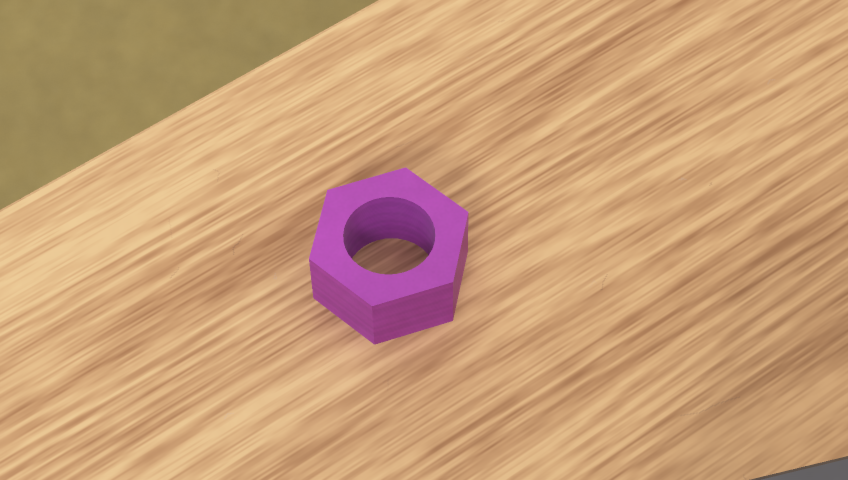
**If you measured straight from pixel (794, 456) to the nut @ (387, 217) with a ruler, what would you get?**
distance from pixel (794, 456) to the nut @ (387, 217) is roughly 0.104m

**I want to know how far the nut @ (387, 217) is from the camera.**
From the lens, the nut @ (387, 217) is about 0.441m away.

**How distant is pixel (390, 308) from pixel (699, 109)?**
The distance separating pixel (699, 109) and pixel (390, 308) is roughly 0.098m.

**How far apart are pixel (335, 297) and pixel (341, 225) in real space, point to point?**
As the crow flies, pixel (335, 297) to pixel (341, 225) is 0.016m.

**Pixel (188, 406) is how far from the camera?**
Seen from the camera, pixel (188, 406) lies at a depth of 0.425m.

